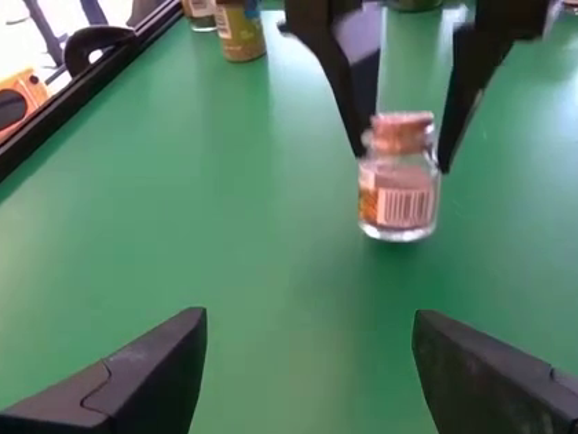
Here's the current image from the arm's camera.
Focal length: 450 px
1. Would the hand remain short of the spice jar seen at (399,177) following a 0.26 metres forward move along its axis? Yes or no?
No.
2. The spice jar seen at (399,177), left or right of the fingertips, and how much, in m?
0.050 to the right
3. How far should the fingers shift up or down, in the wrist frame, to be in line with the spice jar seen at (399,177), in m?
0.017 up
